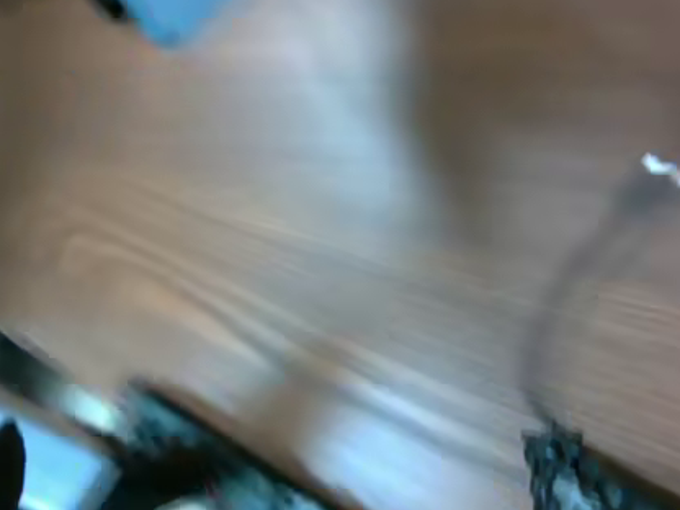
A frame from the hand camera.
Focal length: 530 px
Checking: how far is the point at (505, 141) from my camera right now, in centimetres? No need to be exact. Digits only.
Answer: 36
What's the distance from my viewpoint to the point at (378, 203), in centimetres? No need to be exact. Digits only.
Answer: 41
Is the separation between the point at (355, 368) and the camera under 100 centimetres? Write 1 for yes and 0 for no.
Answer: 1
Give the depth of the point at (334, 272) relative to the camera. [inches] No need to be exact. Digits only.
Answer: 17
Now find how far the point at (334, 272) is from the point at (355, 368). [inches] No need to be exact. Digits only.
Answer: 3
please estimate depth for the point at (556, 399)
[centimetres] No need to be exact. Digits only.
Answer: 34
